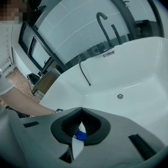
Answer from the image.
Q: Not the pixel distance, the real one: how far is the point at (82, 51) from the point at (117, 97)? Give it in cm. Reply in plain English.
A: The straight-line distance between the point at (82, 51) and the point at (117, 97) is 91.4 centimeters.
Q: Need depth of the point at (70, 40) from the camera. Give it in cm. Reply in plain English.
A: From the lens, the point at (70, 40) is about 69.8 centimeters away.
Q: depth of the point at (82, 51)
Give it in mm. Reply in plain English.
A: The point at (82, 51) has a depth from the camera of 818 millimeters.
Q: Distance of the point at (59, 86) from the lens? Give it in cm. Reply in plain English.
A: From the lens, the point at (59, 86) is about 61.6 centimeters away.
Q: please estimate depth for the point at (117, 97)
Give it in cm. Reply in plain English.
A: The point at (117, 97) has a depth from the camera of 47.7 centimeters.
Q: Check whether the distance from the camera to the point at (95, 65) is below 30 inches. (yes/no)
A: yes
